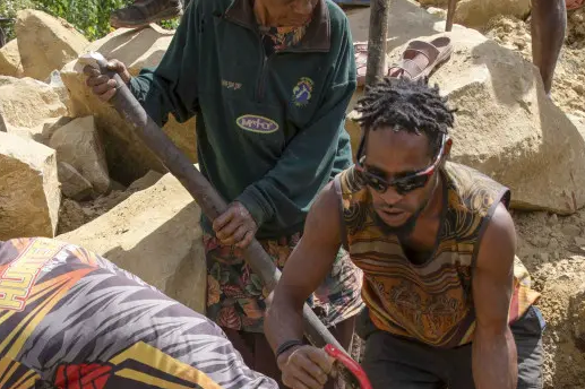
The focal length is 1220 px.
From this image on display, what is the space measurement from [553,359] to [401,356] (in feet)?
4.63

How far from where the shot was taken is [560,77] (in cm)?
749

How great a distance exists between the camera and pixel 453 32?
5.71 m

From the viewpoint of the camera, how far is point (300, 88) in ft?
13.2

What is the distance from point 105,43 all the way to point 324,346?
10.7ft

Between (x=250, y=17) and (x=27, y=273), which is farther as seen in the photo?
(x=250, y=17)

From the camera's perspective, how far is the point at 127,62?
597 centimetres

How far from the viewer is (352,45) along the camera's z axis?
13.5 feet

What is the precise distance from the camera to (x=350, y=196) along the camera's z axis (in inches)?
126

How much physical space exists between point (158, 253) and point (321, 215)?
58.4 inches

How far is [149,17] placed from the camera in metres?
5.96

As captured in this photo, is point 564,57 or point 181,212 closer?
point 181,212

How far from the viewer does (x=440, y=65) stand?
212 inches

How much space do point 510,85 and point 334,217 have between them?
2283mm

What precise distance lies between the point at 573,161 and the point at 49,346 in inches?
131

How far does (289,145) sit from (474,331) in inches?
41.8

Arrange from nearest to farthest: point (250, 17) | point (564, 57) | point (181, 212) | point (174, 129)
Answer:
1. point (250, 17)
2. point (181, 212)
3. point (174, 129)
4. point (564, 57)

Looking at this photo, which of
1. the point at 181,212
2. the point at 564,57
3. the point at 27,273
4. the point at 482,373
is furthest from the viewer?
the point at 564,57

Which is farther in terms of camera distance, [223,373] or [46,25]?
[46,25]

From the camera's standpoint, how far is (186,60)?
4150 millimetres

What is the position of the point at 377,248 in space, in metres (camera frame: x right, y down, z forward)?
(0.23, 0.14, 3.24)

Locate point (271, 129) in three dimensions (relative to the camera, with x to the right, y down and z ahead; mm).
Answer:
(-68, -212, 4053)

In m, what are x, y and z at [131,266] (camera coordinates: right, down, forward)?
(-0.59, 0.27, 4.60)
